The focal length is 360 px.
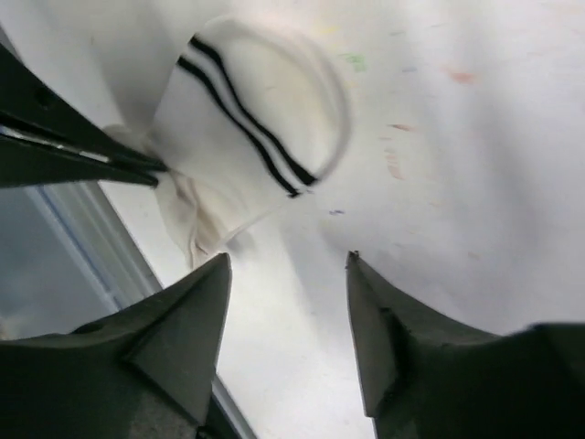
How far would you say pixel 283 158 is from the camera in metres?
0.17

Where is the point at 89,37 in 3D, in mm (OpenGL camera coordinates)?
(-118, 100, -199)

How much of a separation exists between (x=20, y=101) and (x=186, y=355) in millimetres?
106

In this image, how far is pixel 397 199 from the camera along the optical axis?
156 millimetres

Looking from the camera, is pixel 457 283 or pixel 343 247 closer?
pixel 457 283

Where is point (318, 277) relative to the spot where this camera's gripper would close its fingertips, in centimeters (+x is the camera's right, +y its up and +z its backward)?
(1.6, -1.5, -5.2)

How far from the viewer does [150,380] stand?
71 mm

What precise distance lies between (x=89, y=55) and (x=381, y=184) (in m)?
0.18

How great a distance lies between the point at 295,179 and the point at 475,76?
0.09 m

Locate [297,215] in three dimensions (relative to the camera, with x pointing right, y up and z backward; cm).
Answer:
(-0.1, 0.1, -18.7)

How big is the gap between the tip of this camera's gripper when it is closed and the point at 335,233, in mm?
40

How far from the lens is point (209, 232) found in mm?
206

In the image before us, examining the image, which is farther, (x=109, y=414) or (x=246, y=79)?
(x=246, y=79)

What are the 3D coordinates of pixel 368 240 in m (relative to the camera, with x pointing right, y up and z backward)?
(0.033, -0.011, -0.173)

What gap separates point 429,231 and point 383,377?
9.0 centimetres

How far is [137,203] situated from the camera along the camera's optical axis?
251mm

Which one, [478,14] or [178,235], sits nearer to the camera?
[478,14]

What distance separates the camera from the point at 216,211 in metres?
0.20

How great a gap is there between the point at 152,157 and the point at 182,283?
122mm

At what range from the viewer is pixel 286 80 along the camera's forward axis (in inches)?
6.06

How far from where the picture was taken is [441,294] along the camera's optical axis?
0.17m

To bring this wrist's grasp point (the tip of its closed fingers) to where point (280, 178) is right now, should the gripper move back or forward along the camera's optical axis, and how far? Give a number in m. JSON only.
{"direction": "forward", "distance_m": 0.032}

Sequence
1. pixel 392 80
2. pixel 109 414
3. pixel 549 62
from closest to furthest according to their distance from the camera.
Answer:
pixel 109 414
pixel 549 62
pixel 392 80

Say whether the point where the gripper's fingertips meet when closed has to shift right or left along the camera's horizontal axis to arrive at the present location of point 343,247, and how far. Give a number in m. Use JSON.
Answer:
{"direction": "right", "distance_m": 0.027}

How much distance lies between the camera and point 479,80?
0.12 m

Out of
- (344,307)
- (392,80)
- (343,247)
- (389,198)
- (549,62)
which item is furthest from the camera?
(344,307)

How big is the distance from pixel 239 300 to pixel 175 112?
0.13 meters
